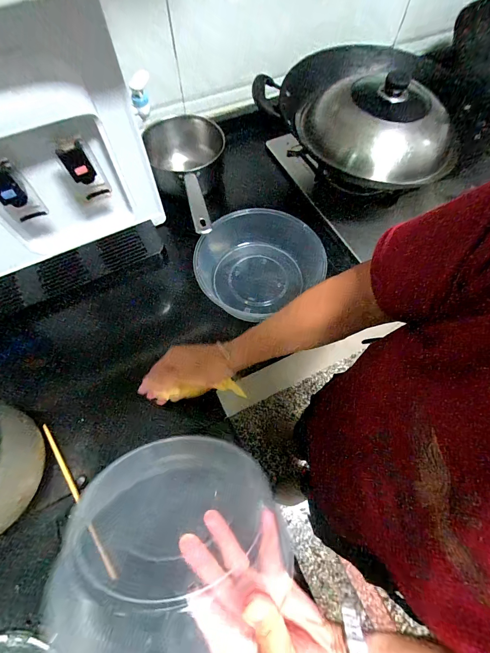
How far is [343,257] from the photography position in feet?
2.004

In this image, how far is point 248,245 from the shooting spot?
61.2 centimetres

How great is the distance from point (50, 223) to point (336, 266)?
0.553 m

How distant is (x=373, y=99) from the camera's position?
0.552 metres

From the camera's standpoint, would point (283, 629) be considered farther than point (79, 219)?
No

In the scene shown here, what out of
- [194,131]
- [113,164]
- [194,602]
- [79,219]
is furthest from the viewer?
[194,131]

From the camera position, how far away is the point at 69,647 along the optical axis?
13.86 inches

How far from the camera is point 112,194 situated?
1.760ft

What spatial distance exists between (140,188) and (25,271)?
266 millimetres

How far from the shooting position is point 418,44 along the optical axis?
0.758m

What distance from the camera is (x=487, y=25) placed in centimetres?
67.3

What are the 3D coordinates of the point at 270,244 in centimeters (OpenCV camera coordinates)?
(5.2, -16.8, 60.6)

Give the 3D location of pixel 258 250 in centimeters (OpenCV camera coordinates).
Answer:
(2.8, -15.8, 61.3)

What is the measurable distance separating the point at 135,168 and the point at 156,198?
76mm

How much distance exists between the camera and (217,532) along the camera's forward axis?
0.271 metres

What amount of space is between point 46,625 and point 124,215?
0.624 m

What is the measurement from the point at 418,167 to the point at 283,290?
14.01 inches

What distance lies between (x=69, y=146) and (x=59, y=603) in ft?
1.944

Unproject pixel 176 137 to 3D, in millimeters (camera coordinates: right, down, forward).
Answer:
(-153, -421, 657)

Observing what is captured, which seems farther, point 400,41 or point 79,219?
point 400,41

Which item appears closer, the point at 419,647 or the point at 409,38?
the point at 419,647

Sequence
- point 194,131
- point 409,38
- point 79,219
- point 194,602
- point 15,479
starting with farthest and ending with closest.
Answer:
point 409,38
point 194,131
point 79,219
point 15,479
point 194,602

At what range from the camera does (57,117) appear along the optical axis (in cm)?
38.9
